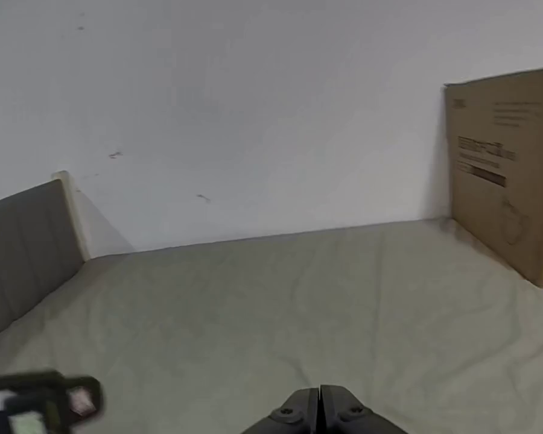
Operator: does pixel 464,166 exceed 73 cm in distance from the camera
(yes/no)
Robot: yes
